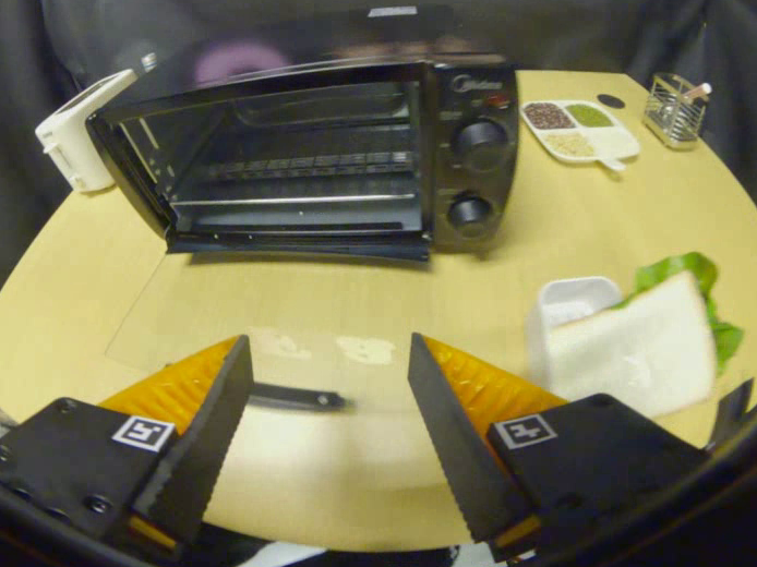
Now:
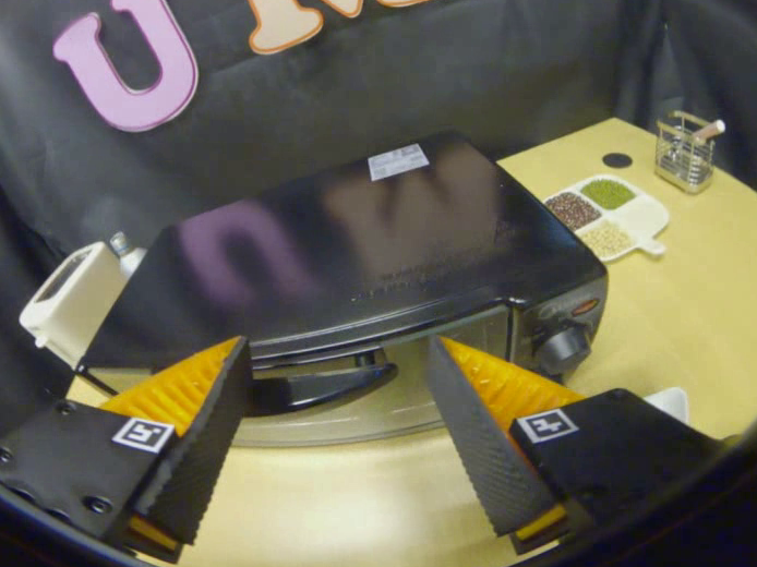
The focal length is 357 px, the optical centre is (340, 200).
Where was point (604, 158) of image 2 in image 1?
[600, 96]
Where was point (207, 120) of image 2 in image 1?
out of view
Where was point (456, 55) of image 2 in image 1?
out of view
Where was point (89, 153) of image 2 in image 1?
[135, 5]
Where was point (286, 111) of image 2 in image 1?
out of view
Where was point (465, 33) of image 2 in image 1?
out of view
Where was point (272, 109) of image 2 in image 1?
out of view
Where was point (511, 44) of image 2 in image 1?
out of view
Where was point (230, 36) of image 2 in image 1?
out of view
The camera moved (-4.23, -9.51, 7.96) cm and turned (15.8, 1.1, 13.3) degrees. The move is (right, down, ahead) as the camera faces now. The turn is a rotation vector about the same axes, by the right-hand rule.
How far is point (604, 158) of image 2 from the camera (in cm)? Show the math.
Match in image 1: (600, 96)
Lens distortion: too large to triangulate
Estimated depth ≈ 50.8 cm
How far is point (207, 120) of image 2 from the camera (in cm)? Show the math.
Match in image 1: out of view, so can't triangulate
Estimated depth ≈ 57.8 cm
